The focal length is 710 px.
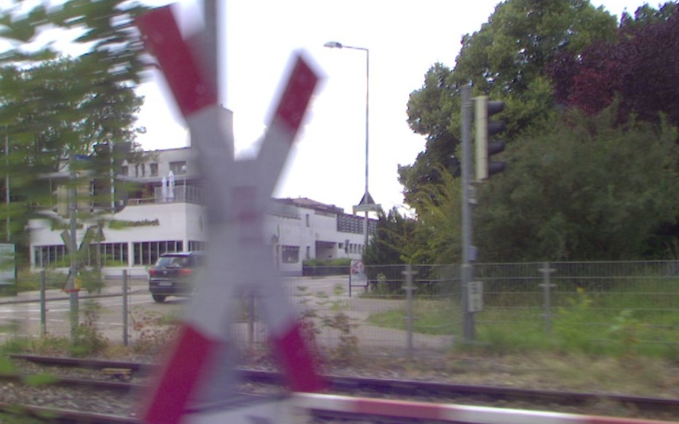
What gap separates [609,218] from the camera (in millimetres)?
16209

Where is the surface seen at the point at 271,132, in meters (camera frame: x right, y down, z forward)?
(-0.22, -0.24, 2.24)

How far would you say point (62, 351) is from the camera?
11653mm

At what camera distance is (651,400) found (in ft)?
24.0

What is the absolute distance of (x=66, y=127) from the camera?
2.59m

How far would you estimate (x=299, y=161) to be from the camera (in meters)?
2.33

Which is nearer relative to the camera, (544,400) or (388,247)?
(544,400)

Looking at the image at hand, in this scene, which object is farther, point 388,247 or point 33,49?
point 388,247

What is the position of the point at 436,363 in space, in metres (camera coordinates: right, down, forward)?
(1.29, 1.96, 9.53)

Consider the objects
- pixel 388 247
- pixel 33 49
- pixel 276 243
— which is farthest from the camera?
pixel 388 247

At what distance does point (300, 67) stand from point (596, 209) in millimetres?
12738

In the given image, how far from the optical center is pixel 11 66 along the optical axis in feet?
8.12

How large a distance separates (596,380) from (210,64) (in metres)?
7.37

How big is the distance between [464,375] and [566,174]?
24.0 feet

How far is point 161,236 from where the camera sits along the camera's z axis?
151ft

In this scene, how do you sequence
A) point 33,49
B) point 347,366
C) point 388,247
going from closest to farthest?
point 33,49 → point 347,366 → point 388,247

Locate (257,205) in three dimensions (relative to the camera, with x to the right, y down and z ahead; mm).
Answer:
(-254, -19, 2156)

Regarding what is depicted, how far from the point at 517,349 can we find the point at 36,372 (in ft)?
22.9

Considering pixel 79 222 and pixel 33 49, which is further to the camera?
pixel 79 222

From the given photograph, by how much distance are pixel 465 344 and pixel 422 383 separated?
147 centimetres

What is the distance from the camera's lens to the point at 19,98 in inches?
103

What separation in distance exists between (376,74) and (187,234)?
4435 centimetres

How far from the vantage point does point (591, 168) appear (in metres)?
14.5
